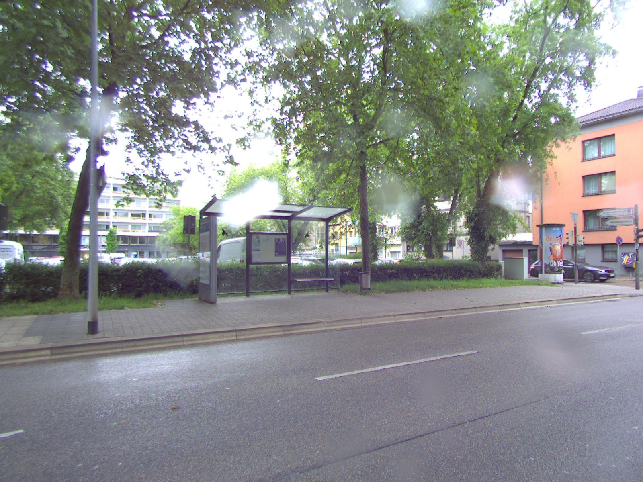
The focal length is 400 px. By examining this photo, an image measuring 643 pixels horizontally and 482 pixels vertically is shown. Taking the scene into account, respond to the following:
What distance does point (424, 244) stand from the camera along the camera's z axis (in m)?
26.2

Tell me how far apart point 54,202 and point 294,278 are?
50442mm

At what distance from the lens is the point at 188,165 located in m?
11.9

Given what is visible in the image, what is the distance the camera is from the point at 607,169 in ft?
102

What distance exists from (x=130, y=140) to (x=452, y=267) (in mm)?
15716

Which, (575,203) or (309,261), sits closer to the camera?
(309,261)

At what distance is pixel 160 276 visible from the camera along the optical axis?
1311 centimetres

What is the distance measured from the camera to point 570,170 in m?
33.1

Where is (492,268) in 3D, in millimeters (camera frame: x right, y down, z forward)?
(9500, 1475, 21884)

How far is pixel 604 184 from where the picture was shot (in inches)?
1233

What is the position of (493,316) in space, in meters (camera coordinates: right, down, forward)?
(4.26, 1.79, 9.74)

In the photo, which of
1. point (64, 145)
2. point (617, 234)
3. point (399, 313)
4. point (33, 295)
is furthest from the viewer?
point (617, 234)

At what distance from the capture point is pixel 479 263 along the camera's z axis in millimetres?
21380

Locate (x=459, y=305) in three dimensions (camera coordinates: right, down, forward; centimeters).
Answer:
(384, 171, 1095)

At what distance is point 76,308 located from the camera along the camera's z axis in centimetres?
938

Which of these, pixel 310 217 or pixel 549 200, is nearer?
pixel 310 217

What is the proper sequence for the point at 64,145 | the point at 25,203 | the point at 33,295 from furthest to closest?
the point at 25,203 → the point at 64,145 → the point at 33,295

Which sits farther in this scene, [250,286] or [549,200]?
[549,200]

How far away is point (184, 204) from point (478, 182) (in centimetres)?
6297

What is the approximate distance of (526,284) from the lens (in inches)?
651

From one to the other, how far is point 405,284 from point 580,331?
24.3 ft

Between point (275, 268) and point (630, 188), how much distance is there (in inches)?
1141

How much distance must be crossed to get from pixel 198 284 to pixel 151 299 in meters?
2.94
